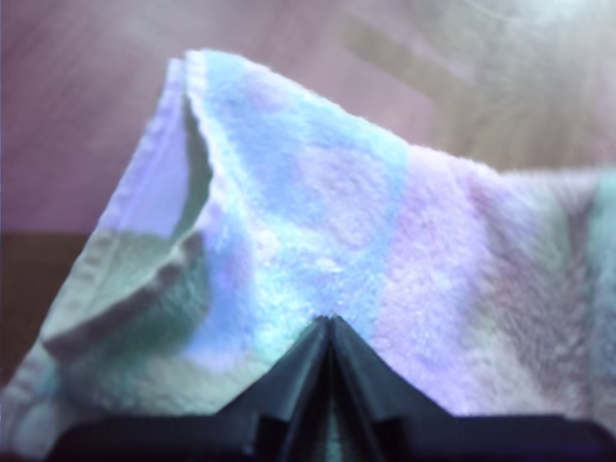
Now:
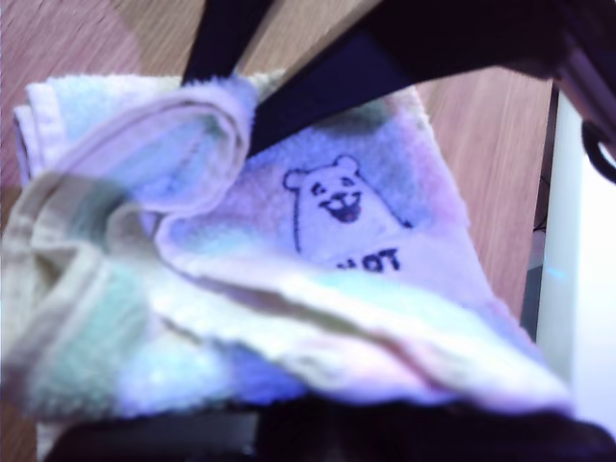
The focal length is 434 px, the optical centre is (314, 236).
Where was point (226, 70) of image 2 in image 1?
moved
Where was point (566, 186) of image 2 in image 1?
out of view
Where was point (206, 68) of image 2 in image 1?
moved
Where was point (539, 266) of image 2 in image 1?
out of view
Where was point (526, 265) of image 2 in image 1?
out of view
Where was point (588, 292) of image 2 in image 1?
out of view
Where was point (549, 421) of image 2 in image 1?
on the gripper
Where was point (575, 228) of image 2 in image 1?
out of view
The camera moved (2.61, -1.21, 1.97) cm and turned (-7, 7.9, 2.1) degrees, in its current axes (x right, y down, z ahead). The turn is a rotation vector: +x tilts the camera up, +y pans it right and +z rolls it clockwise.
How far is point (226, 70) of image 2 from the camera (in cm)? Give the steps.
Same point in image 1: it moved, so can't triangulate
Depth by eye ≈ 9.2 cm
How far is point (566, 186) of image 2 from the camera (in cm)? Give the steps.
Same point in image 1: out of view, so can't triangulate
Depth by eye ≈ 22.2 cm
